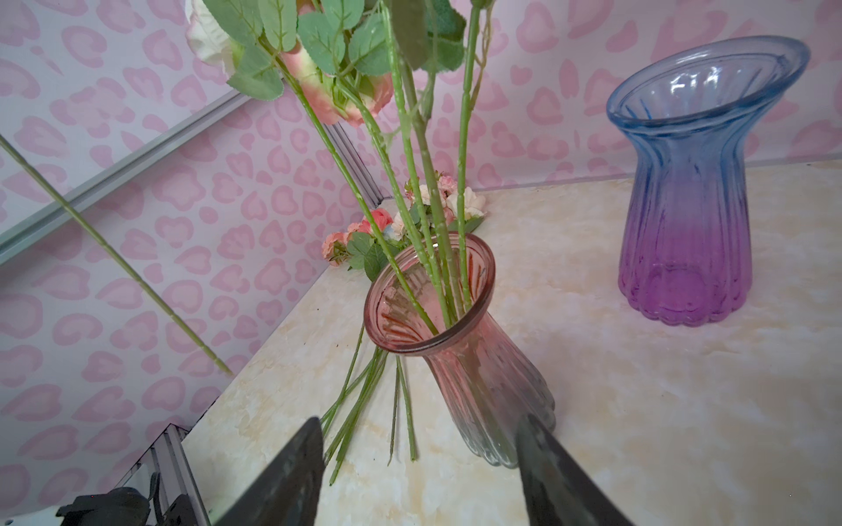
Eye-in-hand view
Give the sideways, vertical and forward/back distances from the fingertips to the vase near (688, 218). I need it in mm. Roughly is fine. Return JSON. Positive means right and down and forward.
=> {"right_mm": 218, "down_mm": -13, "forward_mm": 160}
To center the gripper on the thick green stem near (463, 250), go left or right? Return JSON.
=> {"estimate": "right"}
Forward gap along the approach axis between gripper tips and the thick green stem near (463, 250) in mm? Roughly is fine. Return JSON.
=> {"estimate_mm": 130}
